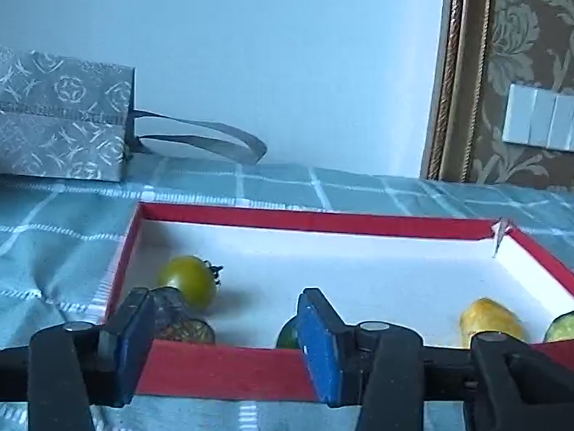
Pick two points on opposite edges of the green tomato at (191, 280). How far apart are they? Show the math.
True span ≈ 3.4 cm
Endpoints: (163, 266), (215, 292)
Span in pixels = √((215 − 163)² + (292 − 266)²) = 58 px
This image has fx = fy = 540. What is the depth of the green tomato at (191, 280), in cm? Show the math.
Depth = focal length × true span ÷ span in pixels = 540 × 3.4 ÷ 58 = 31.7 cm
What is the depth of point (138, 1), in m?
0.784
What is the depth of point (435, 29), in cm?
73.8
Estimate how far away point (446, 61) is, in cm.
72.4
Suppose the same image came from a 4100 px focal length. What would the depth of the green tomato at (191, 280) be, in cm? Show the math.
Depth = focal length × true span ÷ span in pixels = 4100 × 3.4 ÷ 58 = 240.3 cm
